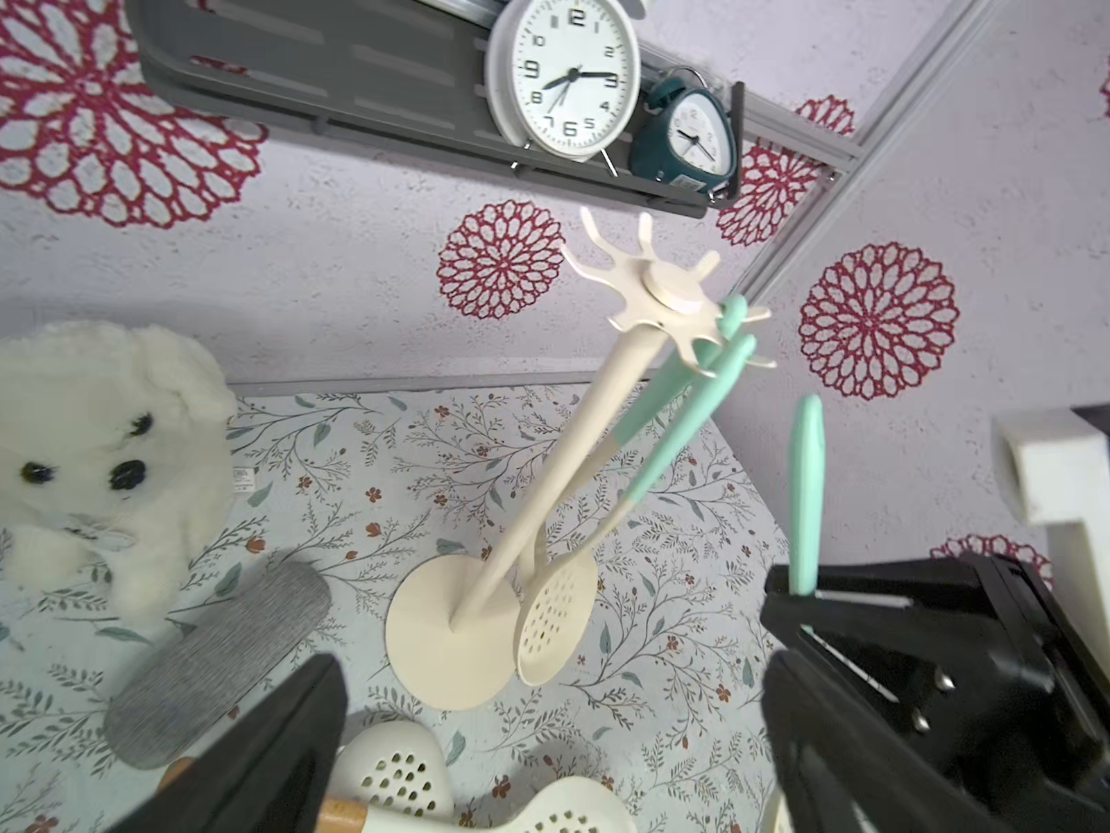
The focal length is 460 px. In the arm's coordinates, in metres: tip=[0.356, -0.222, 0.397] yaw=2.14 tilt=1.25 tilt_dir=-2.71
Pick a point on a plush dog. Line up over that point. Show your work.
Plush dog: at (77, 448)
Spot straight below the gripper: (379, 823)
Gap right in the image ≈ -0.218 m
Gap up in the image ≈ 0.137 m
Image right, in the arm's axes = (cos(yaw), sin(yaw)) = (cos(2.14), sin(2.14)) = (-0.539, 0.842)
Image up, in the arm's axes = (-sin(yaw), cos(yaw)) = (-0.842, -0.539)
Move = gap right × image right + gap up × image up = -0.218 × (-0.539, 0.842) + 0.137 × (-0.842, -0.539) = (0.002, -0.257) m
New position = tip + move = (0.356, -0.222) + (0.002, -0.257) = (0.358, -0.479) m
Distance to move = √(0.002² + (-0.257)²) = 0.257 m
Lined up before moving (within 0.02 m)? 0.257 ≥ 0.02, so no
